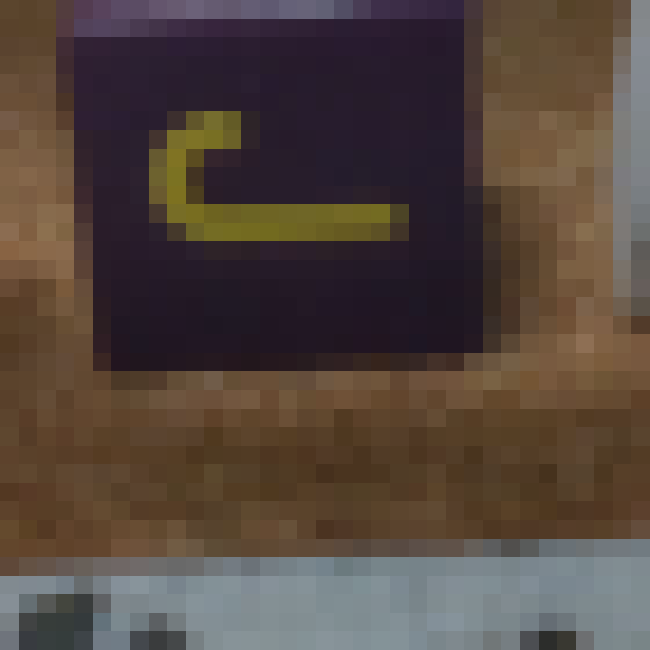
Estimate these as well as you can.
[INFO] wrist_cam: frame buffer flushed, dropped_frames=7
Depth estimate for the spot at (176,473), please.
Roughly 15.1 cm from the viewpoint.
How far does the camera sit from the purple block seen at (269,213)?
Approximately 16.1 cm.
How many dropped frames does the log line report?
7 frames
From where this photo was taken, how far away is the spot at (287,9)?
Approximately 15.4 cm.
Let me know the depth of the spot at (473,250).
About 16.3 cm.
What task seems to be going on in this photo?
It isn't clear, as the photo only shows a marked block resting on a brown surface with no action visible.
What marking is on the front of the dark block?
It has a yellow hook-shaped line, like a candy cane lying on its side.
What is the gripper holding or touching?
Nothing that can be seen; no gripper is clearly in view.
